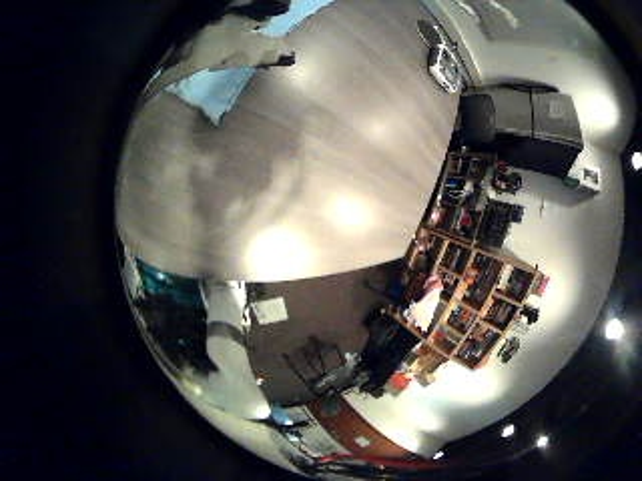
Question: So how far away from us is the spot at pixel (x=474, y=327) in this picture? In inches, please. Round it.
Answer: Around 55 inches.

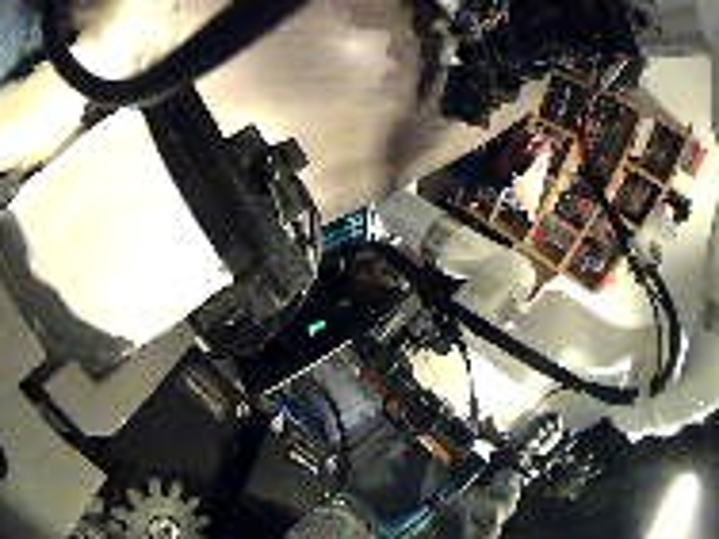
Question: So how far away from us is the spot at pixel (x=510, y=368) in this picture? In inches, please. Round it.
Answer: Around 18 inches.

